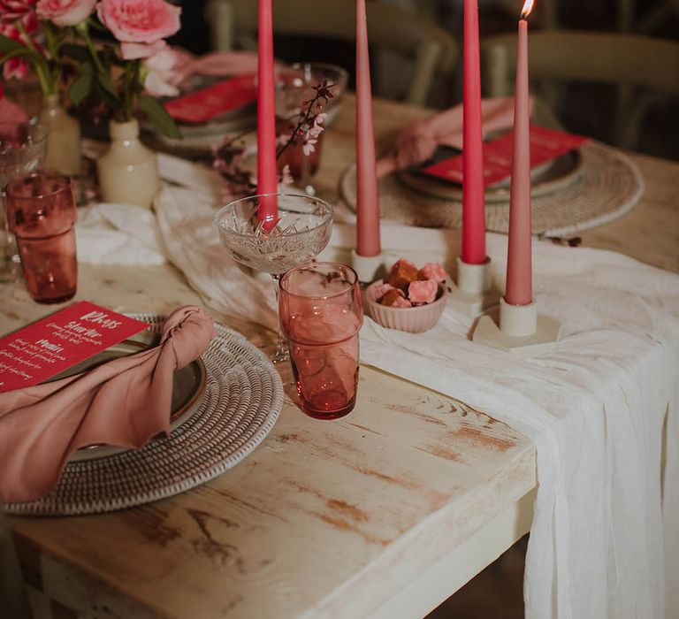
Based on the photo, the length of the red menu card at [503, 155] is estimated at 19 centimeters.
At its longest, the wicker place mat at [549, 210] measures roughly 33 centimeters.
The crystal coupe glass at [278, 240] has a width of 10 centimeters.
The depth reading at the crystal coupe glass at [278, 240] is 125 centimeters.
